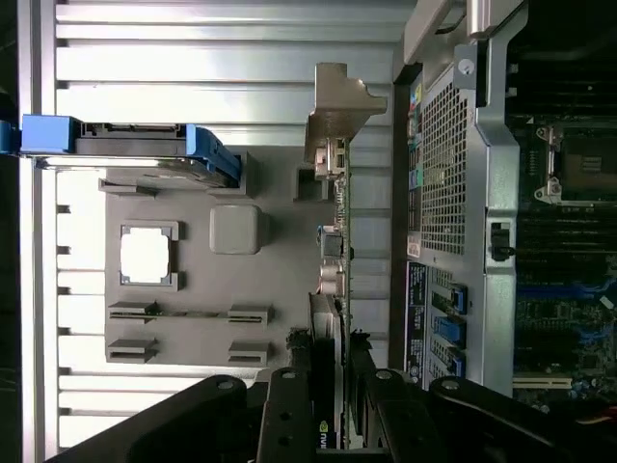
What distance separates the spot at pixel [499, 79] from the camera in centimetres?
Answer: 20.7
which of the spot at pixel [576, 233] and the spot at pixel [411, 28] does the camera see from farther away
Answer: spot at pixel [576, 233]
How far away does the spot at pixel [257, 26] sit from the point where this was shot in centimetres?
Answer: 36.2
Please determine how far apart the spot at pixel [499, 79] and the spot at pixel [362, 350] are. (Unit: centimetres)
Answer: 16.9
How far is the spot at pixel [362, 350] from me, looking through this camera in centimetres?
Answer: 14.0
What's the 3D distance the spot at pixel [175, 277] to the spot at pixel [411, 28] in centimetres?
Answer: 28.7
